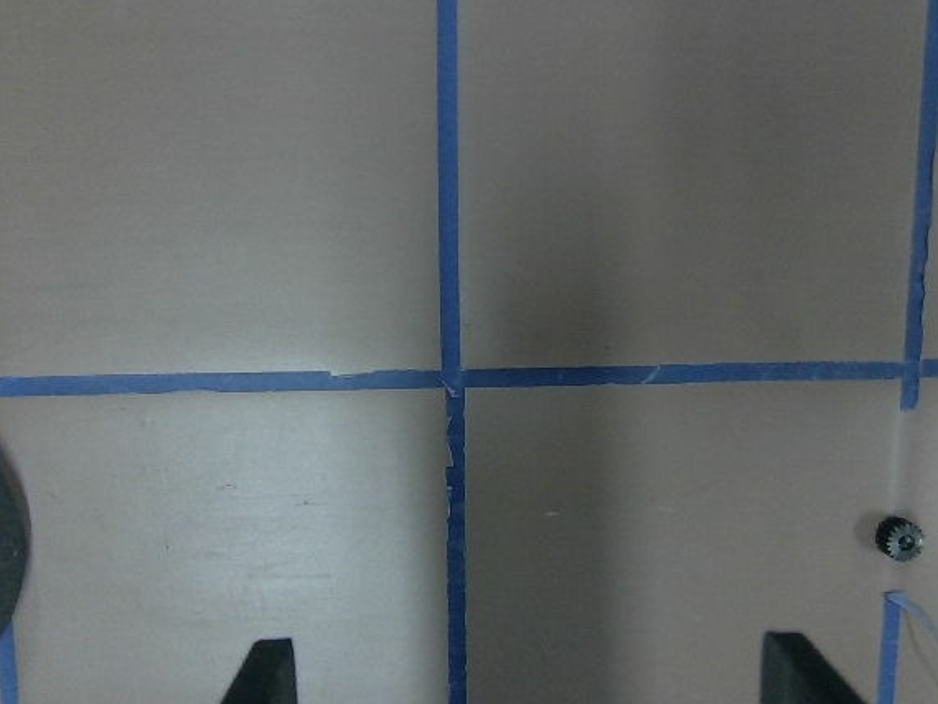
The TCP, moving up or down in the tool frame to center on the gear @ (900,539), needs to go 6cm down.
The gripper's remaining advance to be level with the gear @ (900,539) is 25cm.
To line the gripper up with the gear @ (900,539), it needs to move 22cm to the right.
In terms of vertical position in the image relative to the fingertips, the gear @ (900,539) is further up.
